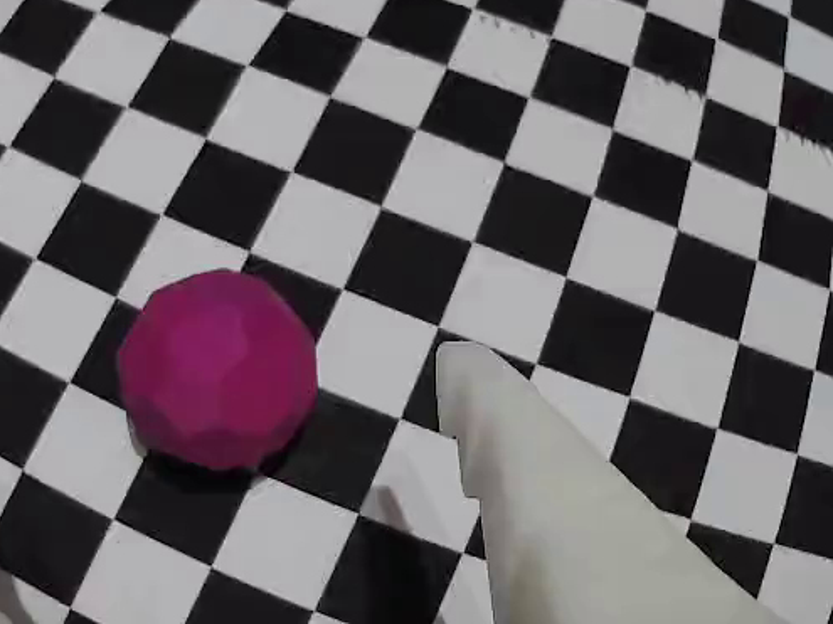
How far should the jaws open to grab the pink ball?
3.1 cm wide.
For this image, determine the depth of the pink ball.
I'd estimate 13.8 cm.
